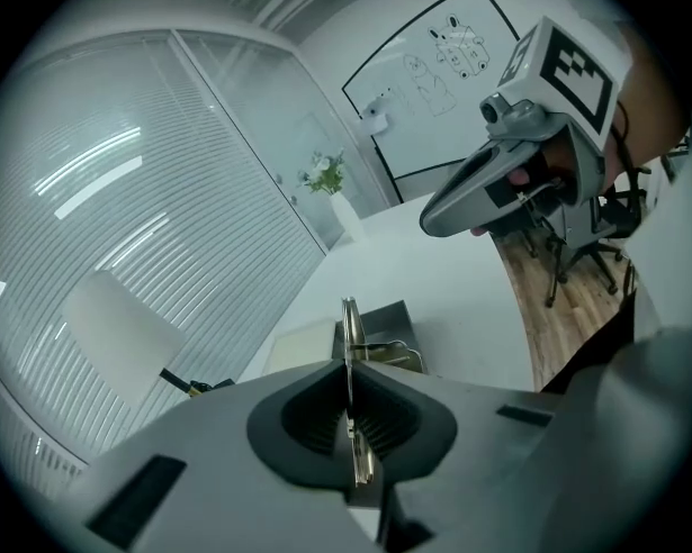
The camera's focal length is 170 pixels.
Input: Tell me the distance between the camera and the spot at pixel [398, 157]. No need to be exact.
Output: 1185 millimeters.
Input: In this photo, does the spot at pixel [491, 263] lie less than 100 millimeters from the point the shot was taken from?
Output: No.
Input: What's the depth to the spot at pixel [385, 152]? No need to be exact.
Output: 1204 millimeters.
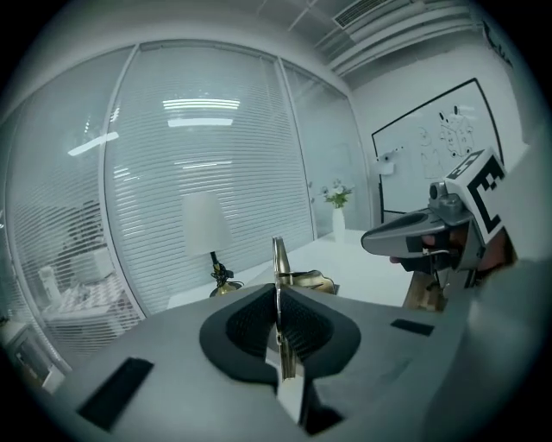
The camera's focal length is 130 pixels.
Input: Tell me the distance between the camera and the spot at pixel [277, 153]. No need to be exact.
Output: 734 millimeters.
Input: In this photo, does the spot at pixel [292, 260] lie less than 1000 millimeters from the point the shot was taken from?
Output: Yes.
Input: What's the depth to the spot at pixel [271, 183]? No need to be exact.
Output: 722 millimeters.
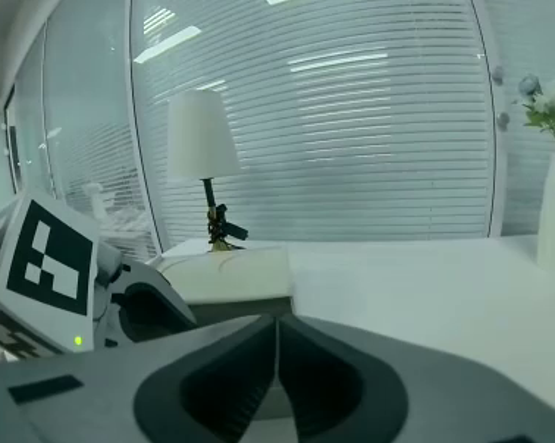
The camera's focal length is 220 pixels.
Input: Tell me the distance between the camera and the spot at pixel [135, 203]. No need to be exact.
Output: 851 millimeters.
Input: In this photo, does the spot at pixel [212, 6] lie less than 1000 millimeters from the point the shot was taken from?
Output: Yes.
Input: What's the depth to the spot at pixel [247, 154]? No need to be exact.
Output: 605 millimeters.
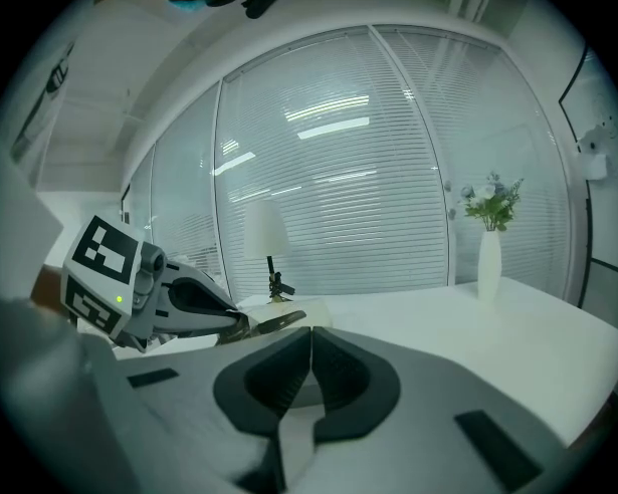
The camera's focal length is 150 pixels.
Input: Tell me the distance between the camera and the spot at pixel [434, 170]. No need to be exact.
Output: 459 millimeters.
Input: In this photo, does the spot at pixel [330, 158] lie less than 1000 millimeters from the point the shot was taken from?
Output: Yes.
Input: What's the depth to the spot at pixel [188, 147]? No need to be exact.
Output: 870 millimeters.
